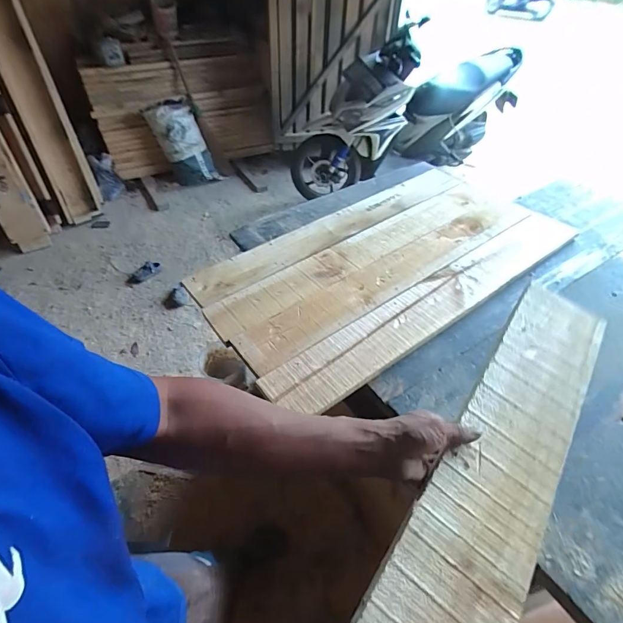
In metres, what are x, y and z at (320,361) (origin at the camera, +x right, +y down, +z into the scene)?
(0.017, 0.105, 0.775)

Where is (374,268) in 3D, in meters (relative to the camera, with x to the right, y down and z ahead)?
(0.162, -0.111, 0.980)

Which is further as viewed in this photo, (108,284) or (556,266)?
(108,284)

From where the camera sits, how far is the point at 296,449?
38.4cm

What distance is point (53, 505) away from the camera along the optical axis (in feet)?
0.75

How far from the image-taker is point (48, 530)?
219 millimetres

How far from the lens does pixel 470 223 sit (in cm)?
112.1

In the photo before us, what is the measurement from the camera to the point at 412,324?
2.789 feet

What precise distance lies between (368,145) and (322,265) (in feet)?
5.53

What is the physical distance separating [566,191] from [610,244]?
0.990ft

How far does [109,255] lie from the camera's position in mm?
2348

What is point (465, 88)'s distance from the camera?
2422mm

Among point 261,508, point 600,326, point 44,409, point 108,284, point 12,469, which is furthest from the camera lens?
point 108,284

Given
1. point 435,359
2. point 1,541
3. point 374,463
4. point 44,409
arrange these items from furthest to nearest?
point 435,359
point 374,463
point 44,409
point 1,541

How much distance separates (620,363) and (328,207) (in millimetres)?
861

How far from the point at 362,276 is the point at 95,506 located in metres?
0.79

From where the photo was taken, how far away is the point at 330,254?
103.0 cm

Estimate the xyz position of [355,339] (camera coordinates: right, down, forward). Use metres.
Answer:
(0.094, 0.061, 0.818)

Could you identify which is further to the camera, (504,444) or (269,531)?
(269,531)

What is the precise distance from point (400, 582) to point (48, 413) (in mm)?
350

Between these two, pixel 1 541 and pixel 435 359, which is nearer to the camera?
pixel 1 541

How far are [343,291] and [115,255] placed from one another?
6.456 ft

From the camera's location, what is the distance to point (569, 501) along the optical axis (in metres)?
0.61
